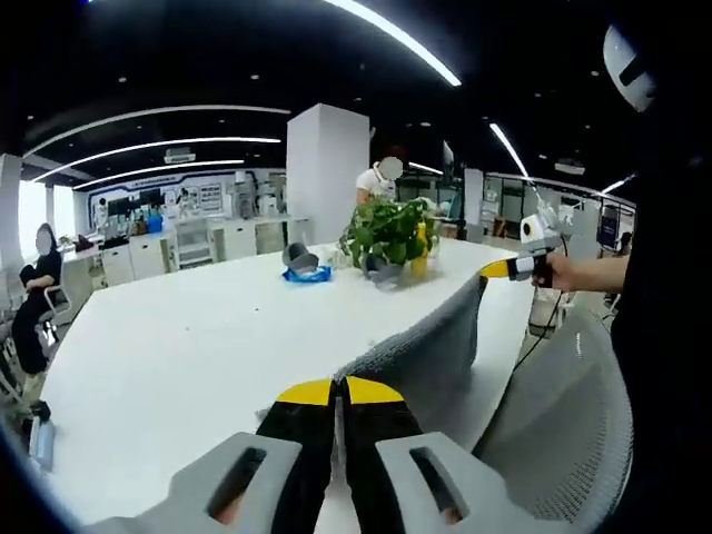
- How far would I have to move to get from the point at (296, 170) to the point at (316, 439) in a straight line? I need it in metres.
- 4.18 m
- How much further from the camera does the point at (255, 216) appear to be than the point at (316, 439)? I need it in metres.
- 3.40 m
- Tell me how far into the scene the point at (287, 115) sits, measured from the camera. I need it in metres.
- 3.72 m
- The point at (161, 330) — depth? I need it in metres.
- 0.45 m
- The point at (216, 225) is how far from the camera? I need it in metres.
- 2.57 m
